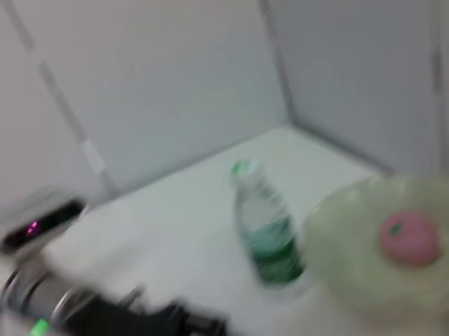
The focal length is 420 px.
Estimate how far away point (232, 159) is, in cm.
82.8
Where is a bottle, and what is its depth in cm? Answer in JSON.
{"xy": [262, 216], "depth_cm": 43.0}
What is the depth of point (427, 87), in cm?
49.2
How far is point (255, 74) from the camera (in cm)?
83.2
